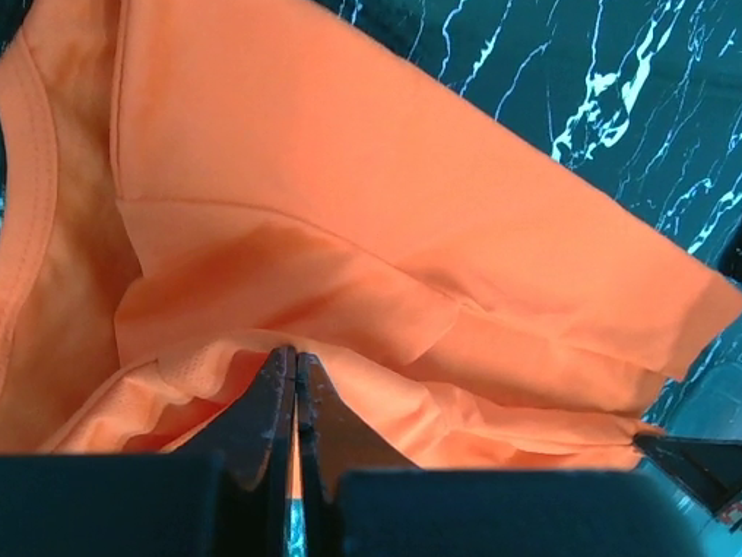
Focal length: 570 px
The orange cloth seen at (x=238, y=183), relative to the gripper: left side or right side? left
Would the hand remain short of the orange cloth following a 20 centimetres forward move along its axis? no
